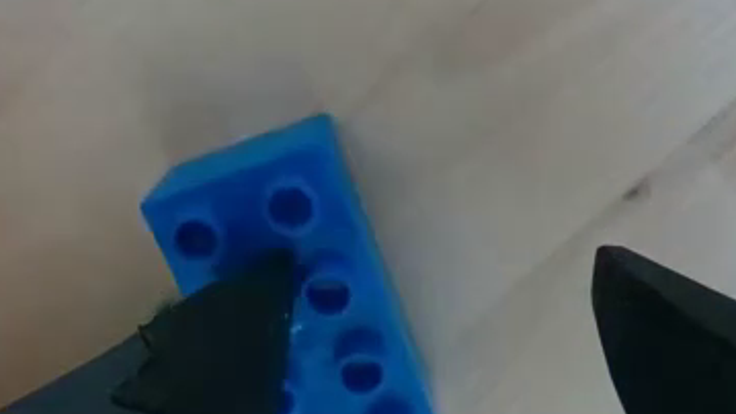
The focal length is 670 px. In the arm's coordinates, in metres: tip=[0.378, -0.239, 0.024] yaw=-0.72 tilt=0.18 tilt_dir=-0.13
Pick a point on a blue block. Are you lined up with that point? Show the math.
Blue block: at (259, 197)
Going straight down, the gripper lands at: (399, 216)
Error right in the picture ≈ -0.028 m
Error up in the picture ≈ 0.014 m
Picture right, in the arm's axes = (cos(yaw), sin(yaw)) = (cos(-0.72), sin(-0.72)) = (0.752, -0.659)
Picture up, in the arm's axes = (-sin(yaw), cos(yaw)) = (0.659, 0.752)
Move = error right × picture right + error up × picture up = -0.028 × (0.752, -0.659) + 0.014 × (0.659, 0.752) = (-0.012, 0.029) m
Target = tip + move = (0.378, -0.239) + (-0.012, 0.029) = (0.366, -0.210) m
Length of the move = √((-0.012)² + 0.029²) = 0.031 m
Lined up (within 0.02 m)? 0.031 ≥ 0.02, so no
